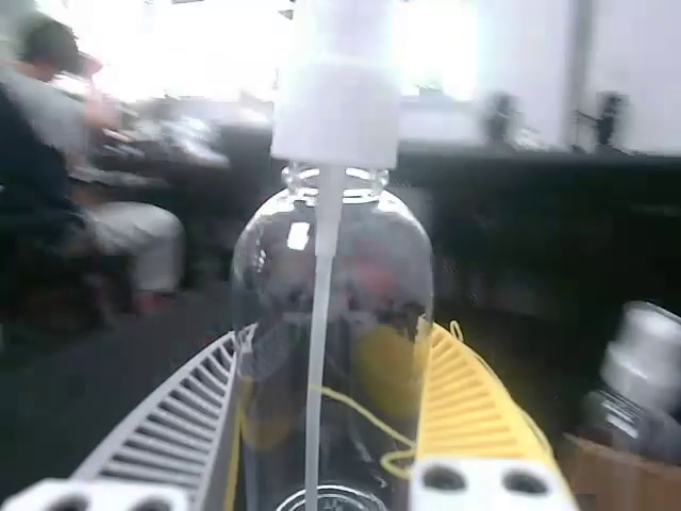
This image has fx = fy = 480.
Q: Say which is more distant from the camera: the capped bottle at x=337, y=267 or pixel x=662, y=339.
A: Pixel x=662, y=339
